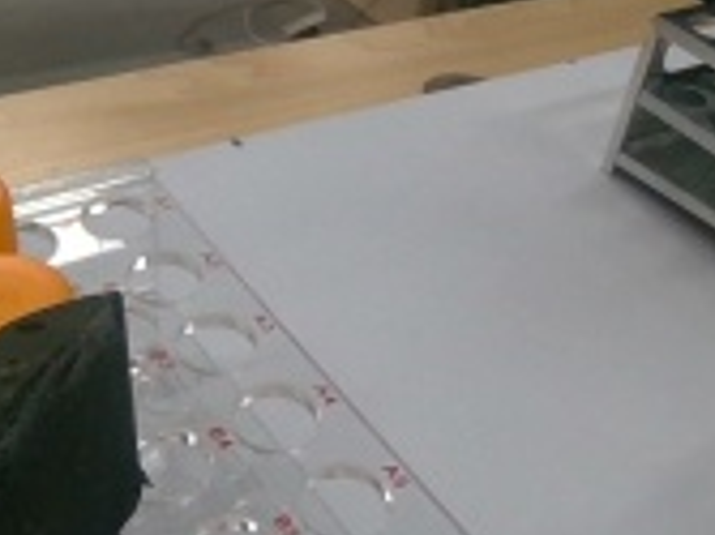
depth at the point at [408, 32] ... 54.2 cm.
depth at the point at [109, 468] ... 9.0 cm.
depth at the point at [323, 44] ... 51.4 cm.
depth at the point at [657, 515] ... 26.3 cm.
